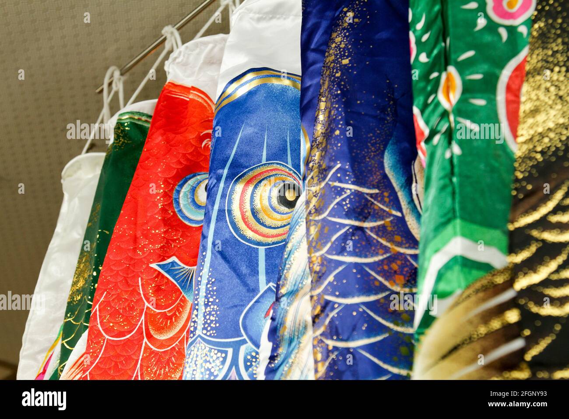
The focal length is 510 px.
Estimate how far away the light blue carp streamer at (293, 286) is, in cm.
45.3
